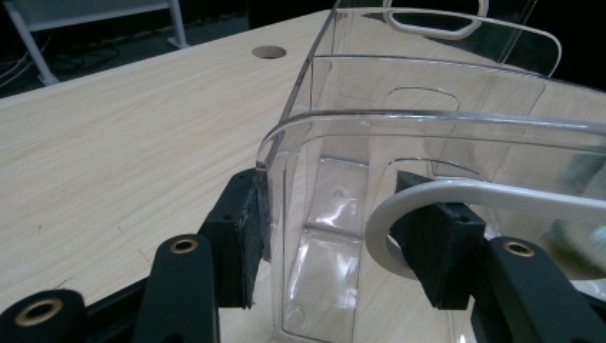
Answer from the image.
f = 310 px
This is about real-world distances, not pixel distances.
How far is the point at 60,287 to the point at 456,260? 22 cm.
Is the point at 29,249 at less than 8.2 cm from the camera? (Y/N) N.
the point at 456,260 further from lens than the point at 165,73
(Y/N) N.
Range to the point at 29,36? 148 cm.
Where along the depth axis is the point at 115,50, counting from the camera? 195 cm.
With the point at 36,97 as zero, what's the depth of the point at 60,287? -15 cm.
